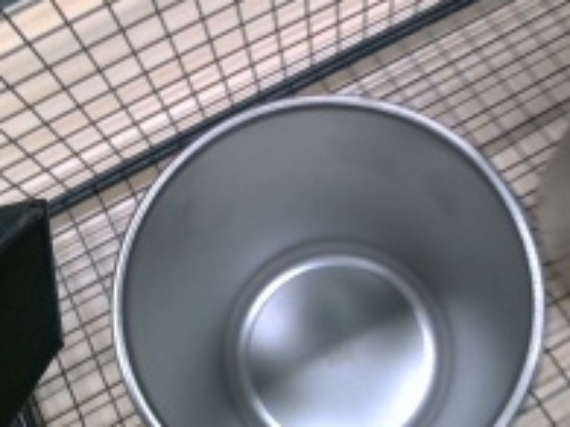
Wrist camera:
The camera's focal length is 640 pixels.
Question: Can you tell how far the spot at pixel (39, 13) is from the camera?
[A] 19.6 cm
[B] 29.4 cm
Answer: B

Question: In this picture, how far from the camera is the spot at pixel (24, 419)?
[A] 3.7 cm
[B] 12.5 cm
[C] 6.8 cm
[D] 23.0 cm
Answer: D

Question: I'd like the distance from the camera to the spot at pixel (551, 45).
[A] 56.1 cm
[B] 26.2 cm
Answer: B

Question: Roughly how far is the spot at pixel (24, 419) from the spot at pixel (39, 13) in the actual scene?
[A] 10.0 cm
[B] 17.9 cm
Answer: B

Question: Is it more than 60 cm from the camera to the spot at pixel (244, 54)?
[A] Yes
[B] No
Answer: B

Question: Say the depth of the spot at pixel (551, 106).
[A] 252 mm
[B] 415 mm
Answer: A

